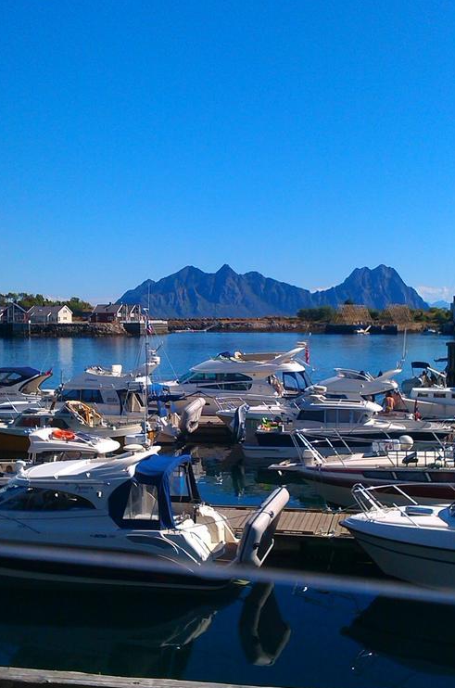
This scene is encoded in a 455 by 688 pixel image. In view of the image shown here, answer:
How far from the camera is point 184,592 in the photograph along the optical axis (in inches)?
510

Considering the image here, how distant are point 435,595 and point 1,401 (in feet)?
85.7

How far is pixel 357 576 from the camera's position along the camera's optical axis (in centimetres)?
1427

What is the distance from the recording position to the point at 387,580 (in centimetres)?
1357

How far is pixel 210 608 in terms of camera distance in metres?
12.9

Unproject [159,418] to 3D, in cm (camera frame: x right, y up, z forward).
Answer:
(-279, -308, 2988)

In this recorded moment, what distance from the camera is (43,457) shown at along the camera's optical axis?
63.2 ft

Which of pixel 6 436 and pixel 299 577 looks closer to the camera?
pixel 299 577

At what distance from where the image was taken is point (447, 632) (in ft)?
40.6

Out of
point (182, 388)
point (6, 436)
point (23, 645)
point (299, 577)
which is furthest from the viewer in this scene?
point (182, 388)

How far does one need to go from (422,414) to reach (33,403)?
16887 millimetres

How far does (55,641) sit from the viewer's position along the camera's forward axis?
12.1 metres

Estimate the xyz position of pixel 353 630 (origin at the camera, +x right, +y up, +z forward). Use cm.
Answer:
(217, -492, 1243)

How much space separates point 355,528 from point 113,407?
61.1 ft

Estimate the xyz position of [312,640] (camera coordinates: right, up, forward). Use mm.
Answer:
(1414, -4916, 11991)

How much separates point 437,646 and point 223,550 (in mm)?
3994

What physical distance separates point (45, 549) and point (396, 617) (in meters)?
6.42

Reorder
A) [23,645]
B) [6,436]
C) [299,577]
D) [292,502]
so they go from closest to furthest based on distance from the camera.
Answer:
[23,645], [299,577], [292,502], [6,436]

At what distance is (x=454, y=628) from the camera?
41.0 feet

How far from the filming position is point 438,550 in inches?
486

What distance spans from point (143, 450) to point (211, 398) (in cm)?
1540

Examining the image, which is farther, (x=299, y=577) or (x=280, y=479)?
(x=280, y=479)

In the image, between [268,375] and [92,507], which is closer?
[92,507]
